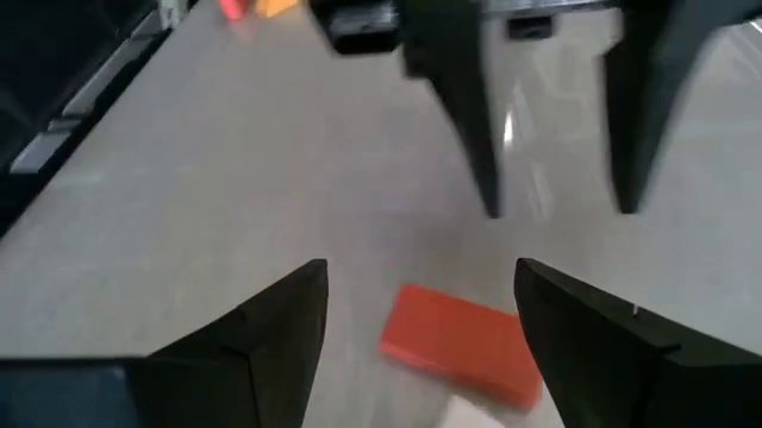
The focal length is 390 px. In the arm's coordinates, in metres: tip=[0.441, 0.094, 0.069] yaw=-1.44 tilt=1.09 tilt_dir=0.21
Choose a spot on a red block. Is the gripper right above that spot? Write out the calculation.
Red block: at (450, 337)
Where the gripper would land: (428, 355)
Error right in the picture ≈ 0.010 m
Error up in the picture ≈ 0.007 m
Picture right, in the arm's axes = (cos(yaw), sin(yaw)) = (cos(-1.44), sin(-1.44)) = (0.130, -0.991)
Picture up, in the arm's axes = (-sin(yaw), cos(yaw)) = (0.991, 0.130)
Move = error right · picture right + error up · picture up = 0.010 · (0.130, -0.991) + 0.007 · (0.991, 0.130) = (0.008, -0.009) m
Goal = tip + move = (0.441, 0.094) + (0.008, -0.009) = (0.449, 0.085) m
Distance to move = √(0.008² + (-0.009)²) = 0.012 m
Lined up (within 0.02 m)? 0.012 < 0.02, so yes
